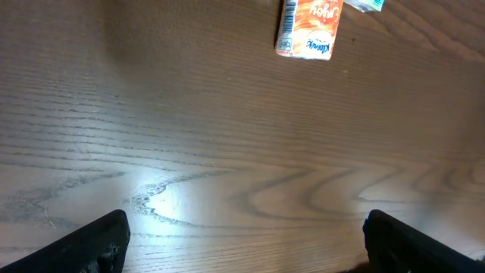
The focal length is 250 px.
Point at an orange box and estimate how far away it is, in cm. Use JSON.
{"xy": [311, 16], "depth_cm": 22.0}
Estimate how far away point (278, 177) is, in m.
0.31
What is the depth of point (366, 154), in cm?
36.5
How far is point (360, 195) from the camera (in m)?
0.39
